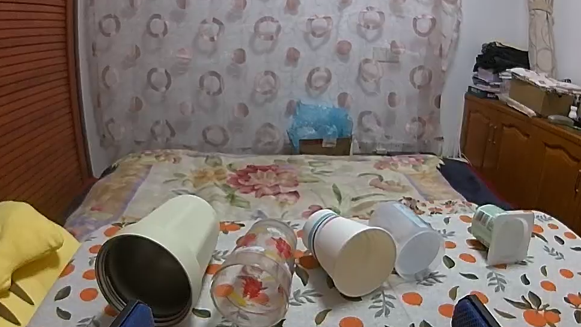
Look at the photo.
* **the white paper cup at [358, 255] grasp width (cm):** 6.2
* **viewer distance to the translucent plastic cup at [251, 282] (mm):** 304
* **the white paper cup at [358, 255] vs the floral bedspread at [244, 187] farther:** floral bedspread
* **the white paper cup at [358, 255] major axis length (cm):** 9.4
